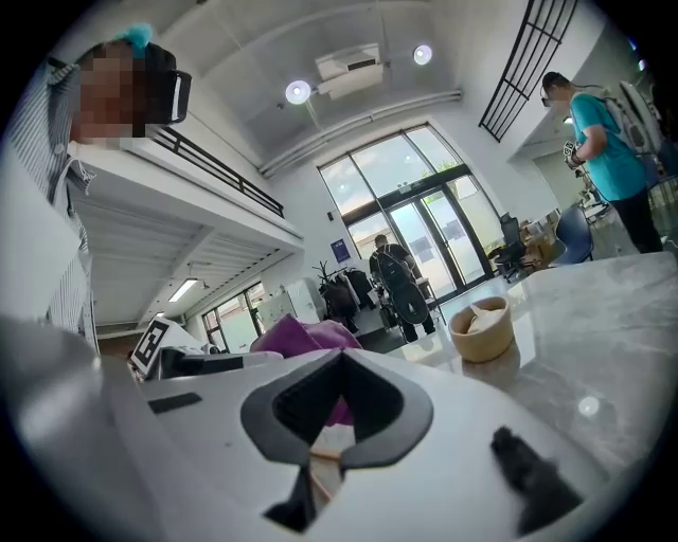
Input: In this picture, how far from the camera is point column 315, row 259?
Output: 3411 mm, roughly.
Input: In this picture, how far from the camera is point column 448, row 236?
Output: 3088 mm, roughly.
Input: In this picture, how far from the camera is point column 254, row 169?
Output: 3358 mm, roughly.
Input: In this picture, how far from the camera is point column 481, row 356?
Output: 288 mm, roughly.
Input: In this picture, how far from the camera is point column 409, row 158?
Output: 3424 mm, roughly.
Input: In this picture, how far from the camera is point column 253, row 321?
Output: 3914 mm, roughly.
